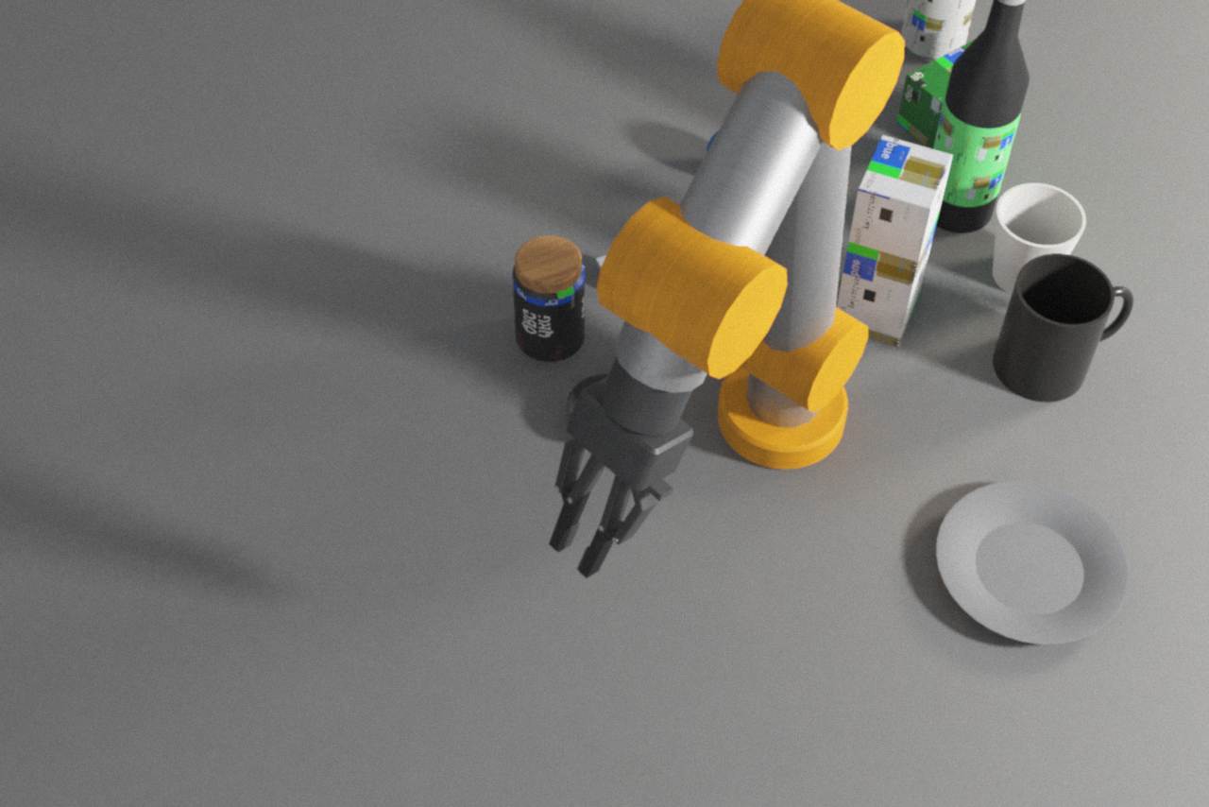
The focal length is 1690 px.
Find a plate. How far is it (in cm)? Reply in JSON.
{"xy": [1032, 562], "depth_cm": 152.9}
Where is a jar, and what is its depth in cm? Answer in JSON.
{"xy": [549, 299], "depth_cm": 158.7}
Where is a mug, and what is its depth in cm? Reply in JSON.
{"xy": [1047, 346], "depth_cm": 158.0}
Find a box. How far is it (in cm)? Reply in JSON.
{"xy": [892, 236], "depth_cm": 157.1}
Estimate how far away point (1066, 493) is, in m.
1.559
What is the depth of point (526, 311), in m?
1.611
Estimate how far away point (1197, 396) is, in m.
1.651
